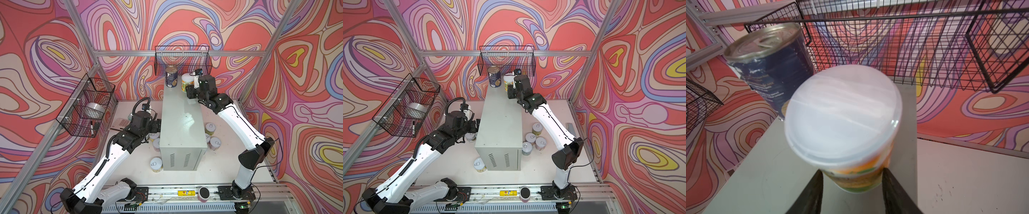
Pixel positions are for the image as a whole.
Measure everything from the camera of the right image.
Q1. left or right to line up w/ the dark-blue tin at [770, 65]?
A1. left

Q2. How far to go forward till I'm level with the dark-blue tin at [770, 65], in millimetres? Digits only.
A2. 50

